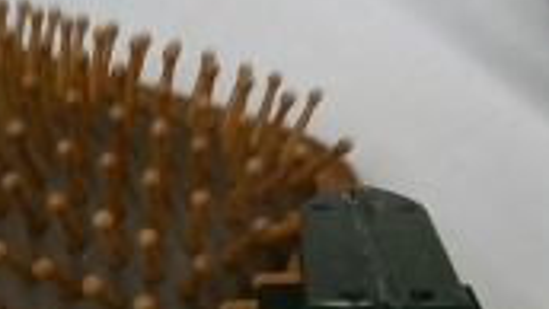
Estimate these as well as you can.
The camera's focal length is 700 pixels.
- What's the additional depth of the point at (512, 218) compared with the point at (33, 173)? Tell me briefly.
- That's about 30 millimeters.
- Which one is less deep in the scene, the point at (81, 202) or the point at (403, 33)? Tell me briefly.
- The closer one is the point at (81, 202).
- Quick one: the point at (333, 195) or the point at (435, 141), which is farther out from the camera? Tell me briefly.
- I'd go with the point at (435, 141).
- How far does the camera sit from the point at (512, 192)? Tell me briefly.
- Maybe 160 millimeters.
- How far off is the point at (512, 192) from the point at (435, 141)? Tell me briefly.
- I get 22 millimeters.
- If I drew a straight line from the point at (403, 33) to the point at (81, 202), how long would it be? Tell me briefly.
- Just about 109 millimeters.
